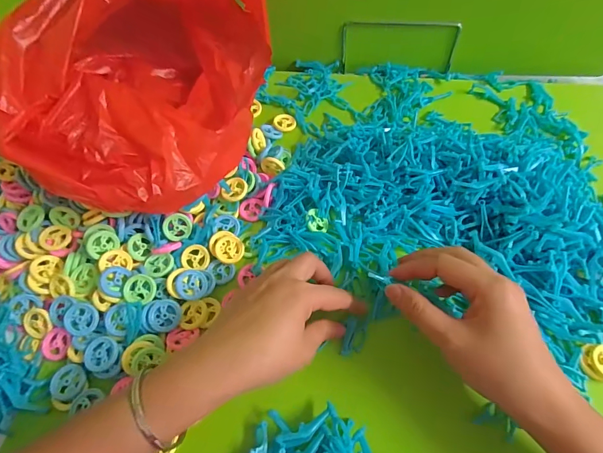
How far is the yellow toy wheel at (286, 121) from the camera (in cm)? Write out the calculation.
Opposite edges: (272, 123), (296, 123)
Physical size ≈ 3.1 cm
Size in pixels = 296 − 272 = 24 px
Focal length ≈ 360 px
Depth = focal length × physical size / size in pixels = 360 × 3.1 / 24 = 46.5 cm
